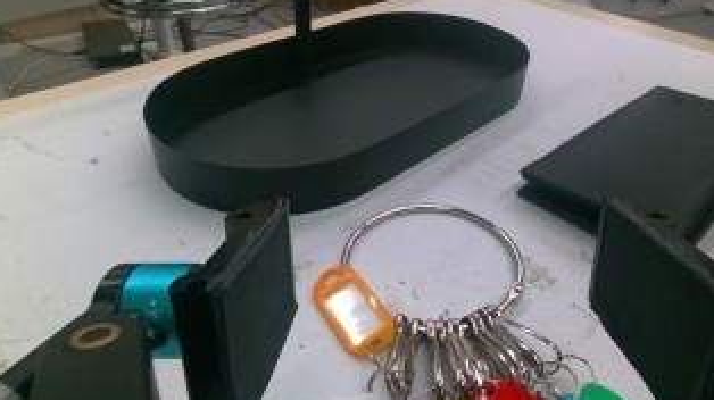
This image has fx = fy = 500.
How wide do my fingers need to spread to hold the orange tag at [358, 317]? 0.9 inches
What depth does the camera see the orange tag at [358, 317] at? 8.3 inches
